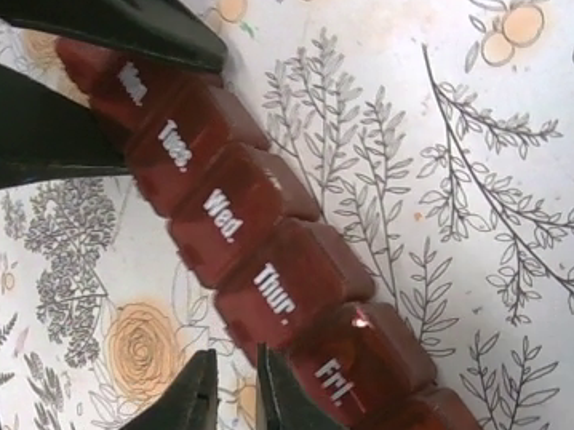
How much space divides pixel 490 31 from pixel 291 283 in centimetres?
8.2

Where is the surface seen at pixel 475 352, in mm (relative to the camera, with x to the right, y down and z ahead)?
(49, 36, 165)

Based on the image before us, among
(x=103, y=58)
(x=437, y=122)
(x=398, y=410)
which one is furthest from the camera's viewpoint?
(x=103, y=58)

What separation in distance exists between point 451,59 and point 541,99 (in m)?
0.03

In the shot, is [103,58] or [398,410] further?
[103,58]

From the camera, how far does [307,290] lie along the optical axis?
16.7 centimetres

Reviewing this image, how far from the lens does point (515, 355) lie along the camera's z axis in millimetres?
160

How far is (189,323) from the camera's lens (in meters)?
0.22

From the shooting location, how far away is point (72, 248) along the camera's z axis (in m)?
0.26

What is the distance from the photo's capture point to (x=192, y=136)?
19.0 centimetres

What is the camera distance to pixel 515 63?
0.16 metres

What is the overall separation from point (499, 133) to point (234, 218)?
7.3 cm

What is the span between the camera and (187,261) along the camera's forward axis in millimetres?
189

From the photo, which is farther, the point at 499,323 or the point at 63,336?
the point at 63,336

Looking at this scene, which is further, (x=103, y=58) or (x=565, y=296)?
(x=103, y=58)

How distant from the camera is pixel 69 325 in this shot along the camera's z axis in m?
0.26

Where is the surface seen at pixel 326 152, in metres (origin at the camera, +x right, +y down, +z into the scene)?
(0.012, -0.018, 0.192)

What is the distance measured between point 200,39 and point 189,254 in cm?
6.4

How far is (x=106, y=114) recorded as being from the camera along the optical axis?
21.0 centimetres

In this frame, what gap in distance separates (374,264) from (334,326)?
2.8 centimetres

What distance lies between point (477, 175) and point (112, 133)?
11.5 cm

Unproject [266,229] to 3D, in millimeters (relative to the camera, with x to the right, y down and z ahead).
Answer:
(-6, 4, 175)

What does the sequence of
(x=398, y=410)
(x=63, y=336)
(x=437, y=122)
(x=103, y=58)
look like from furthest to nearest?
(x=63, y=336)
(x=103, y=58)
(x=437, y=122)
(x=398, y=410)
